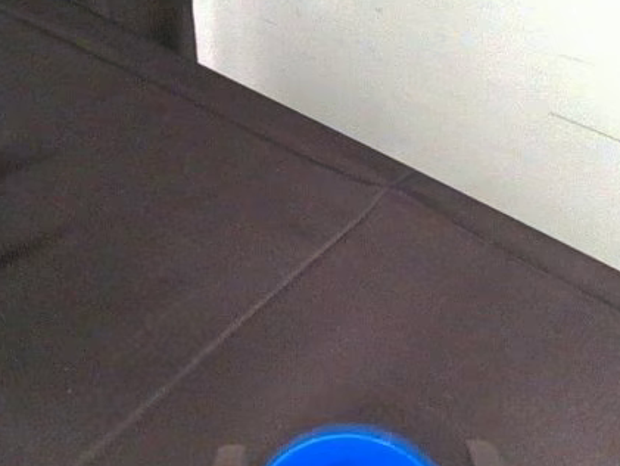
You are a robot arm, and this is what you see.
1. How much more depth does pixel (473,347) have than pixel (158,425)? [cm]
about 4.9 cm
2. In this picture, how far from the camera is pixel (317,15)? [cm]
about 81.1 cm
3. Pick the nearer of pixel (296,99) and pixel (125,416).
pixel (125,416)
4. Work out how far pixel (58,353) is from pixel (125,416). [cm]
about 6.2 cm
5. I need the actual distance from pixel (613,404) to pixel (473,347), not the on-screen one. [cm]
about 8.4 cm
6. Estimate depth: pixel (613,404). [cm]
about 32.3 cm
